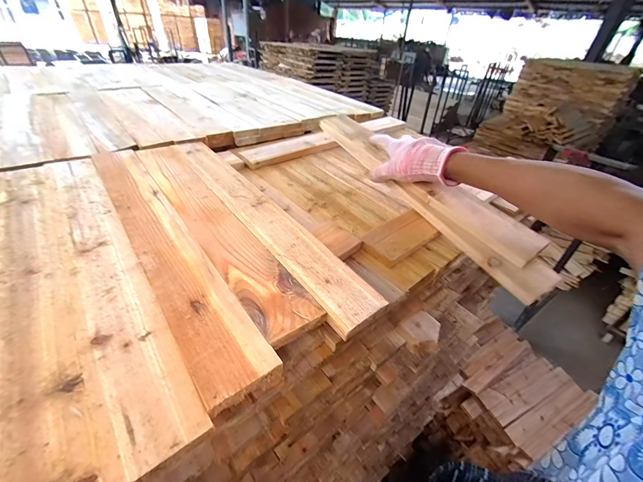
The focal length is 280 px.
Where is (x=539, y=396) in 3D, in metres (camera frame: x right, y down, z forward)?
(0.913, 0.650, 1.186)

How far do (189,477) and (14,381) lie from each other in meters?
0.151

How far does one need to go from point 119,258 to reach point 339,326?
243mm

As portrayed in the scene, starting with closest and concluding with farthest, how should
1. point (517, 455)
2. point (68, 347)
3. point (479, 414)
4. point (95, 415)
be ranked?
point (95, 415), point (68, 347), point (517, 455), point (479, 414)

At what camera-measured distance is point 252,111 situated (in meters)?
0.744

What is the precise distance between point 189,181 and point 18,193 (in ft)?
0.670

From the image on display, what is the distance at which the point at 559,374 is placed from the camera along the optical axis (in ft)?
4.155

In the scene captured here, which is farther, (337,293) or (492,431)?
(492,431)

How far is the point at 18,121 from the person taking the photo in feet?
1.886

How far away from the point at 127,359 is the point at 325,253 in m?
0.212

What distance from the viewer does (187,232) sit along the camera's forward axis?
1.146 ft

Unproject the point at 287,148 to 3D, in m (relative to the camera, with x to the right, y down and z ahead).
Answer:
(-0.074, -0.204, 0.621)

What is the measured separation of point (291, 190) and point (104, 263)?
306 millimetres

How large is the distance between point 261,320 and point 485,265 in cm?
29.4

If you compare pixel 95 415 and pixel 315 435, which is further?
pixel 315 435

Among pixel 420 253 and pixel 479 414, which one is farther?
pixel 479 414

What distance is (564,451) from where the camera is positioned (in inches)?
9.71

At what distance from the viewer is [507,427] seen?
3.521 ft

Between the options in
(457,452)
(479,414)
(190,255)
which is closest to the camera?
(190,255)

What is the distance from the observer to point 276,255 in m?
0.333

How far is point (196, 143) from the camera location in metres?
0.566

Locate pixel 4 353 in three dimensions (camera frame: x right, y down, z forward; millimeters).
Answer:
(-240, 85, 215)

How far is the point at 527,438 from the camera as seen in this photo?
3.436ft
